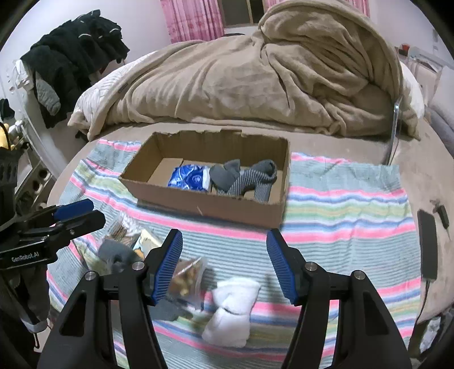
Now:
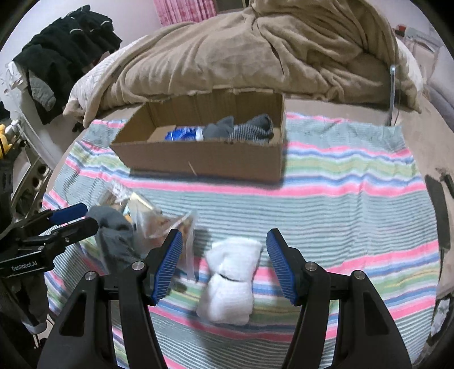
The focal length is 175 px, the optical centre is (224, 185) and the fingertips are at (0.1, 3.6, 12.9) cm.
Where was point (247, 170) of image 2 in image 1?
[250, 218]
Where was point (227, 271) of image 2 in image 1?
[230, 307]
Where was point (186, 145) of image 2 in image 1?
[196, 194]
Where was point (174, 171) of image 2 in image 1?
[182, 210]
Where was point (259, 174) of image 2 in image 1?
[261, 222]
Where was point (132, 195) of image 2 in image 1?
[142, 230]
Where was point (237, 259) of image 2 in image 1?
[239, 298]
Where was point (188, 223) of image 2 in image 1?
[198, 266]
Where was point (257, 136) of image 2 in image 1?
[261, 181]
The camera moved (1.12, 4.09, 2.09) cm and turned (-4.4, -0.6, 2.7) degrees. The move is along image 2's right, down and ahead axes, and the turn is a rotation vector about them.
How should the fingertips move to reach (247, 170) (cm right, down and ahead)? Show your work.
Match in image 1: (250, 218)
Lens distortion: small
Corrected for the turn = (250, 218) rotated by (4.4, 0.6, -2.7) degrees = (253, 203)
Shift in y = 203 - 170 = 33 px
Pixels from centre = 203 - 185 = 18 px
Depth = (focal length * move down - pixels from centre * move ahead) / shift = (175 * 4.09 - 18 * 2.09) / 33 = (715.75 - 37.62) / 33 = 678.13 / 33 = 20.5 cm
Right of the camera: about 2.6 cm
Down from the camera: about -1.9 cm
Offset = (right, down, depth) - fingertips = (2.6, -1.9, 20.5) - (0.1, 3.6, 12.9) = (2.5, -5.5, 7.6) cm
Between the fingers? no
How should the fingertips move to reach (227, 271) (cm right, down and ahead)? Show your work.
Match in image 1: (230, 307)
Lens distortion: too large to triangulate
Depth: about 14.4 cm
Right of the camera: about 0.3 cm
Down from the camera: about 7.7 cm
Offset = (right, down, depth) - fingertips = (0.3, 7.7, 14.4) - (0.1, 3.6, 12.9) = (0.2, 4.1, 1.5) cm
Between the fingers? no
